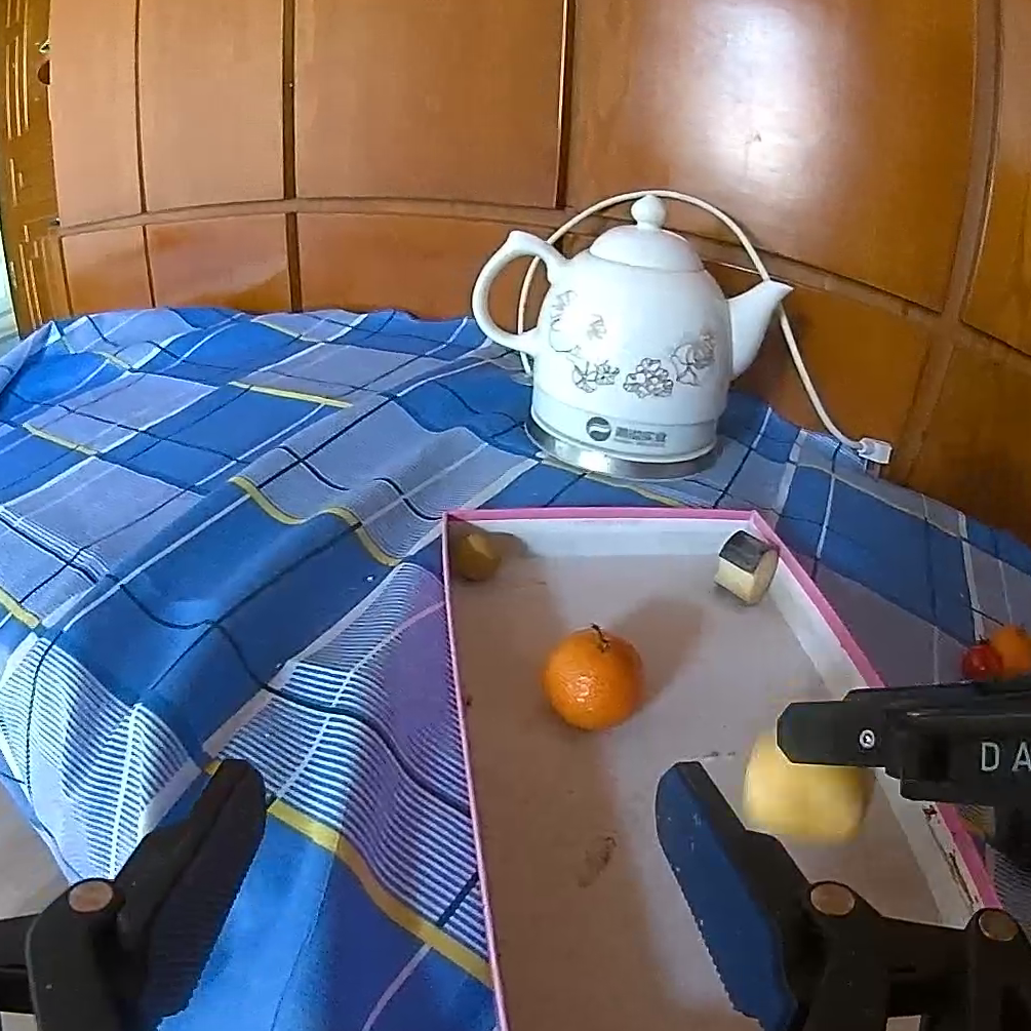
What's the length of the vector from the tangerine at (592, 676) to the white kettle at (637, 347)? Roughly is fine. 25 cm
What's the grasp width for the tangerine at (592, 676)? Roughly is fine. 4 cm
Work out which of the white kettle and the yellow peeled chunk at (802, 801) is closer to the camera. the yellow peeled chunk
